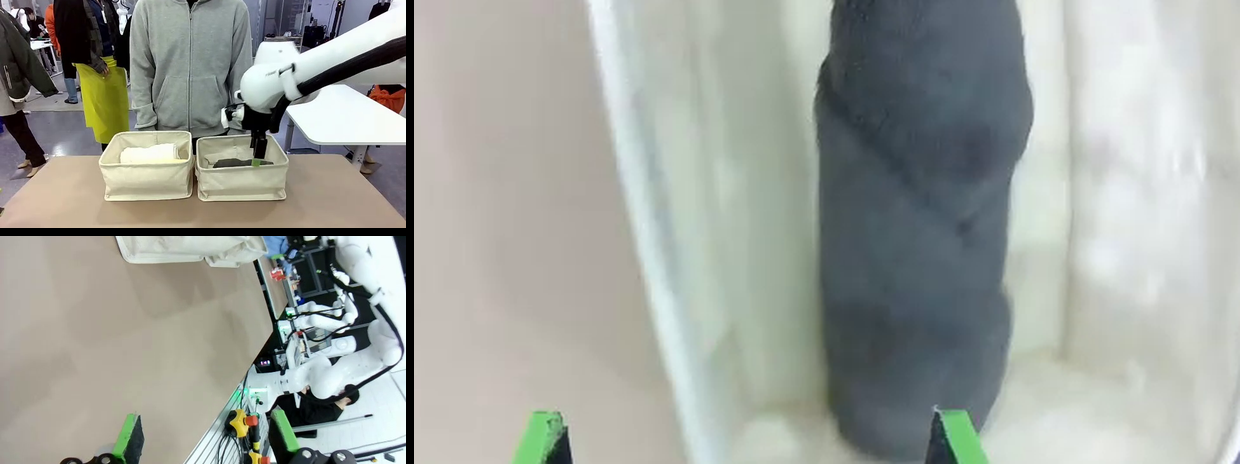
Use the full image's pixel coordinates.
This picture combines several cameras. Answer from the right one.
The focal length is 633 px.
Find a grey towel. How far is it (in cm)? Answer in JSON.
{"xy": [922, 196], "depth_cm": 20.9}
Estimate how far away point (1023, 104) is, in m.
0.206
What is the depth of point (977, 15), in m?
0.190
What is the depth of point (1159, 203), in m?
0.239
